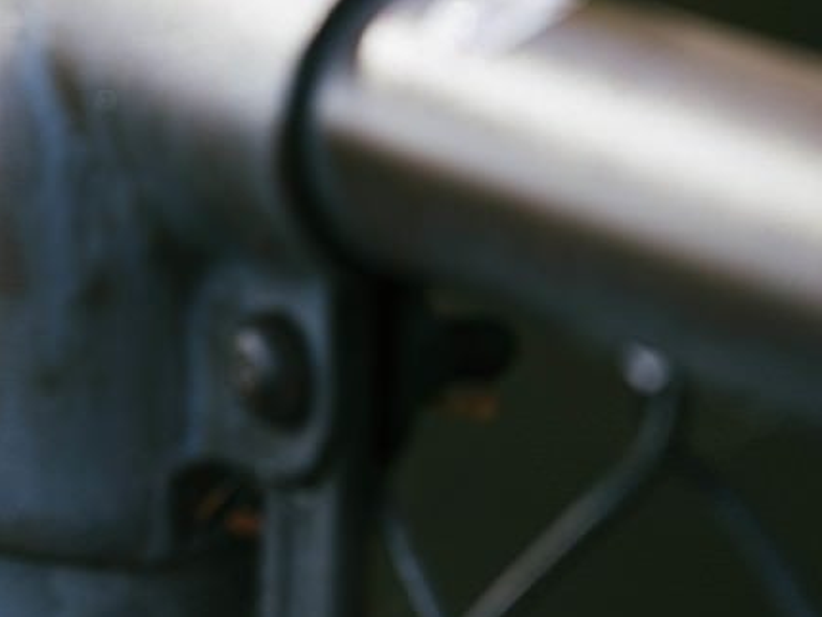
If I'm looking through this camera, how far away is the screw at pixel (273, 370)?
A) 0.538 metres B) 0.160 metres C) 0.293 metres
Answer:
A
